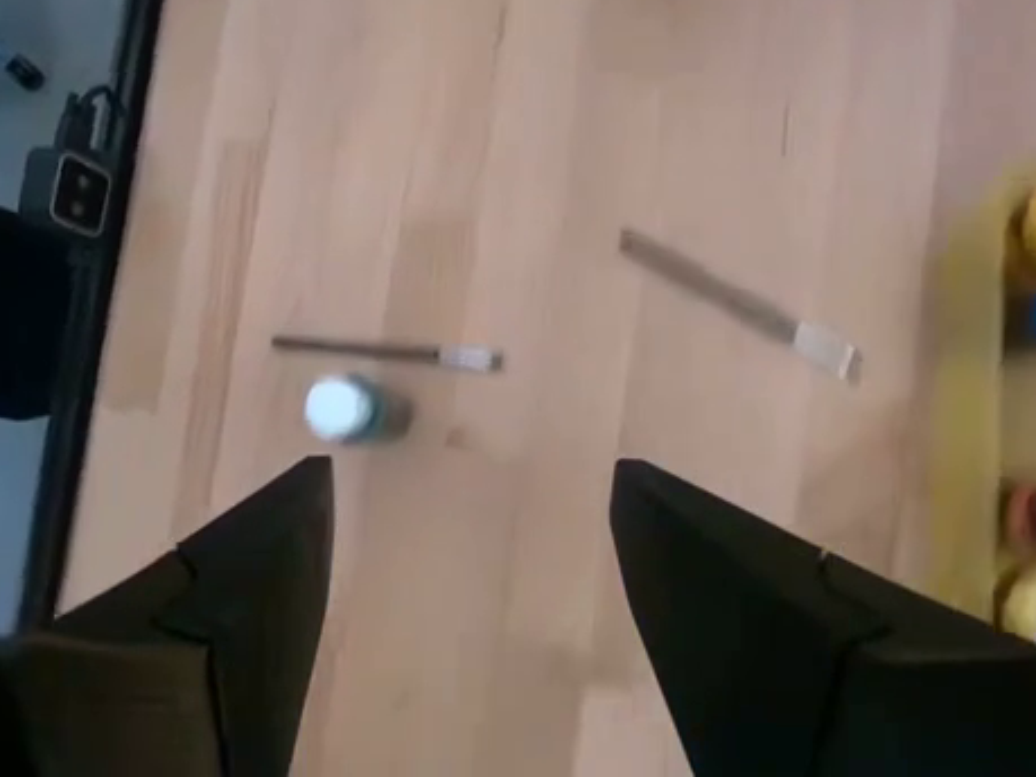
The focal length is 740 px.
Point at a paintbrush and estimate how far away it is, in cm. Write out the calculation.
Location: (813, 339)
Edge pixels: (622, 237), (859, 367)
Apparent size = sqrt((859 - 622)^2 + (367 - 237)^2) = 270 px
True size ≈ 14.0 cm
Distance from the camera = focal length * true size / apparent size = 740 * 14.0 / 270 = 38.4 cm
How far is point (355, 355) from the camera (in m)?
0.441
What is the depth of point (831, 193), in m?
0.389
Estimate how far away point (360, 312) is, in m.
0.443
